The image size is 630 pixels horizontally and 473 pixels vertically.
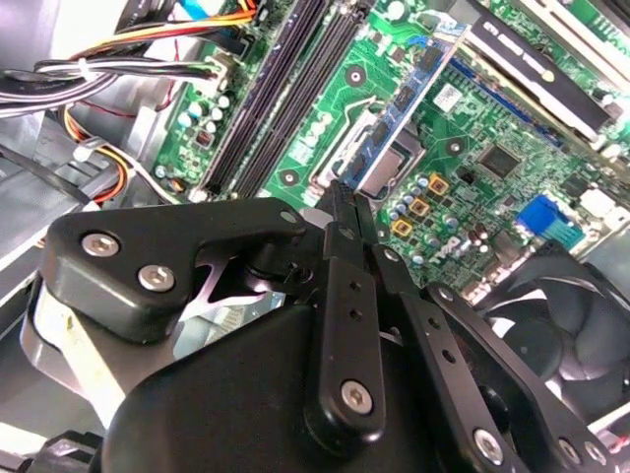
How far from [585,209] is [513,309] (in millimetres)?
76

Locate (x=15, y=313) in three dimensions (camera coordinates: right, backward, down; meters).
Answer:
(-0.169, -0.218, 0.046)

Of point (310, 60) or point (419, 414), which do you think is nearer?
point (419, 414)

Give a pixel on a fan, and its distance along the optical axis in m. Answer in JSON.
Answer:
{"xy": [561, 295], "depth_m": 0.197}

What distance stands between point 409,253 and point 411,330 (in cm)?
19.4

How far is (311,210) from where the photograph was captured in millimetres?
142

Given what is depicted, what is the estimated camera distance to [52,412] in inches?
8.53

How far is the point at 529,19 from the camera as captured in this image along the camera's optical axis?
204mm

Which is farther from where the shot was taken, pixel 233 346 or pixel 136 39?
pixel 136 39

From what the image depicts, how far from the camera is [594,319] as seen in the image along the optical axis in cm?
17.6

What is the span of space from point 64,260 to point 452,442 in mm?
75

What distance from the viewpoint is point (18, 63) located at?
0.804ft

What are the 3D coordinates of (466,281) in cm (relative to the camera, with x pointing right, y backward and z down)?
(11.4, -29.2, 3.6)

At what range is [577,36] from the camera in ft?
0.641

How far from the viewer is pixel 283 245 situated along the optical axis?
0.114 metres

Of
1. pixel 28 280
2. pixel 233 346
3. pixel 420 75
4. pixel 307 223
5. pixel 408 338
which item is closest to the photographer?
pixel 233 346

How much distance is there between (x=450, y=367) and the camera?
8.3 cm

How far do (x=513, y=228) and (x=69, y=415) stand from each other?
0.298 metres
